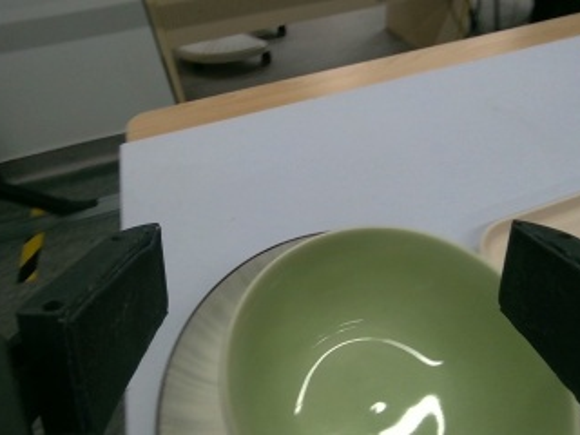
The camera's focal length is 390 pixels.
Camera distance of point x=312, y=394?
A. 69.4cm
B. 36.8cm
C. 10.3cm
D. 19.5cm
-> D
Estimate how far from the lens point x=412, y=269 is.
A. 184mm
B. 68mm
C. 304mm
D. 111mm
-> A
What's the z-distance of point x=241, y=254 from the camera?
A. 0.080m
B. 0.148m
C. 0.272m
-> C
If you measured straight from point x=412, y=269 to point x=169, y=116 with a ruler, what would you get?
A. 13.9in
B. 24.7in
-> A
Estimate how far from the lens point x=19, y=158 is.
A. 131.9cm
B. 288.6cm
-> A
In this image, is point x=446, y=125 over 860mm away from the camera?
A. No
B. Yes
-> A
